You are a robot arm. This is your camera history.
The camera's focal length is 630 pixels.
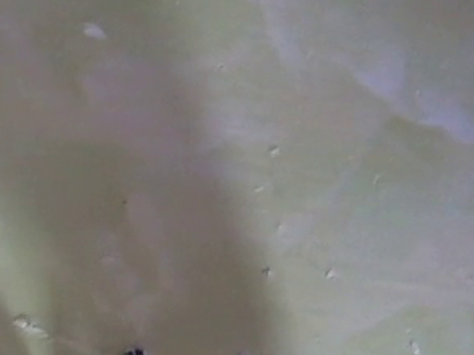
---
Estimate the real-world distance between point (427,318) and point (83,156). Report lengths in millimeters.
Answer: roughly 58 mm
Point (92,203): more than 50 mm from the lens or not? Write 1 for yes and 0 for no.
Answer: 1
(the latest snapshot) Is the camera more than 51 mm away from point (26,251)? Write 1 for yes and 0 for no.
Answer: 1
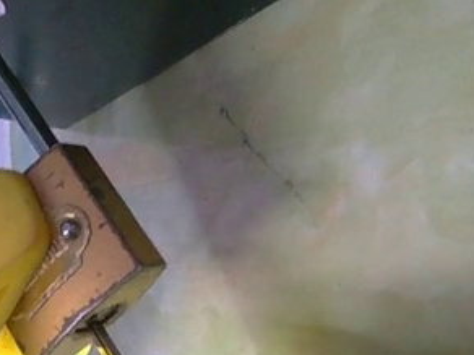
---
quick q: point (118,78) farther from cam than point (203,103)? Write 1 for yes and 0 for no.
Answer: 1
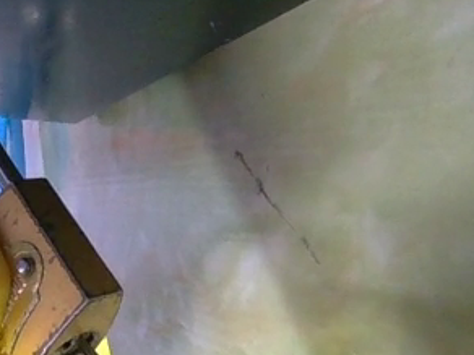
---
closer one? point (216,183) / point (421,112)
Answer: point (421,112)
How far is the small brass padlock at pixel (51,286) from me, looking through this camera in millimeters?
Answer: roughly 94 mm
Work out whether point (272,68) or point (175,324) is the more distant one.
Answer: point (175,324)
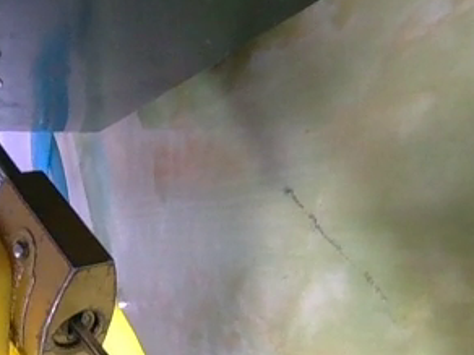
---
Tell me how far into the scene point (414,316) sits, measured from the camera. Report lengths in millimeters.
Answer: roughly 102 mm
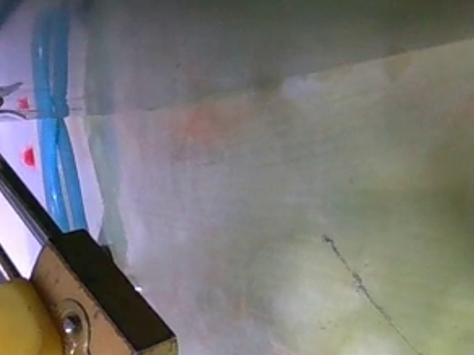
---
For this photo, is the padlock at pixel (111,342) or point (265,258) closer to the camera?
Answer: the padlock at pixel (111,342)
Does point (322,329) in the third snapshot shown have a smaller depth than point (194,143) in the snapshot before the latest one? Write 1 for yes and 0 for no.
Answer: 1
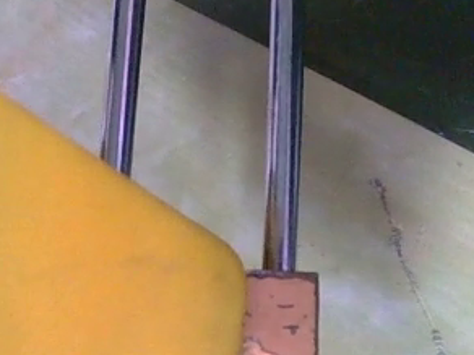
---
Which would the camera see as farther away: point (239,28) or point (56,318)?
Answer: point (239,28)
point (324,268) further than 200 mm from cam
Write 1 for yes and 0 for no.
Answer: 0
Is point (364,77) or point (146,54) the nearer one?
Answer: point (364,77)
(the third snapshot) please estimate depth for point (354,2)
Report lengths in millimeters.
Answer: roughly 105 mm
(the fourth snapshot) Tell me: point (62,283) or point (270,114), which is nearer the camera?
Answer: point (62,283)
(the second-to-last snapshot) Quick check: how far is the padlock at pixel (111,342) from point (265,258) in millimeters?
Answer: roughly 69 mm
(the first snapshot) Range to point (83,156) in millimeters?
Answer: roughly 97 mm
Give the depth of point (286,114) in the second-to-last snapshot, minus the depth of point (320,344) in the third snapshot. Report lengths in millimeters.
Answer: 25 mm
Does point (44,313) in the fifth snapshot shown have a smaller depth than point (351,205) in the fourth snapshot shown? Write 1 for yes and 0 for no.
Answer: 1
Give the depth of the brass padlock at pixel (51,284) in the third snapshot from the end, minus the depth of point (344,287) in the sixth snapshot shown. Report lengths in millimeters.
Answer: -24 mm
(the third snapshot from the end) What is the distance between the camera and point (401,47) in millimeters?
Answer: roughly 102 mm
